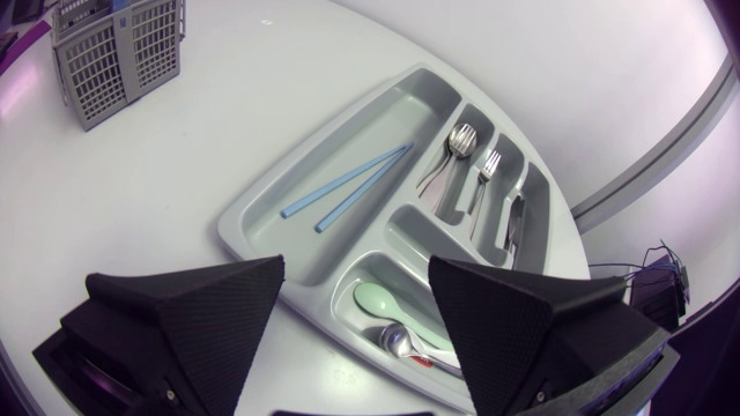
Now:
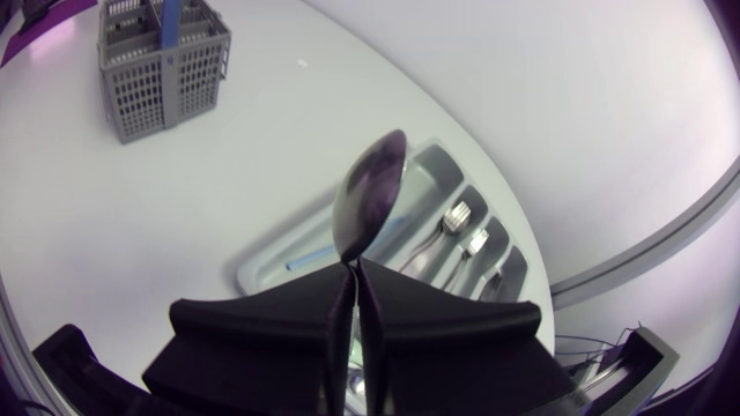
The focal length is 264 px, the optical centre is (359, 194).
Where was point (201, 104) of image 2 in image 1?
[163, 70]
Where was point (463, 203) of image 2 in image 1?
[466, 125]
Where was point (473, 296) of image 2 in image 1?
[501, 224]
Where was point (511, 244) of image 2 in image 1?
[527, 161]
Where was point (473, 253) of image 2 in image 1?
[489, 177]
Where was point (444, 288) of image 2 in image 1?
[469, 216]
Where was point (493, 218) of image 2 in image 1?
[502, 136]
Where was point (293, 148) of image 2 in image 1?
[268, 94]
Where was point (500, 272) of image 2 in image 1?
[520, 194]
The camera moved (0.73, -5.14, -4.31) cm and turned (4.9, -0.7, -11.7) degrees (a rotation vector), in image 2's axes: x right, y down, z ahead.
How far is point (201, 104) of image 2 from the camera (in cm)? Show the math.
Same point in image 1: (163, 70)
Lens distortion: too large to triangulate
Estimated depth ~ 27.2 cm
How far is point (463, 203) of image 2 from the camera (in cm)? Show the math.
Same point in image 1: (466, 125)
Lens distortion: too large to triangulate
Estimated depth ~ 40.4 cm
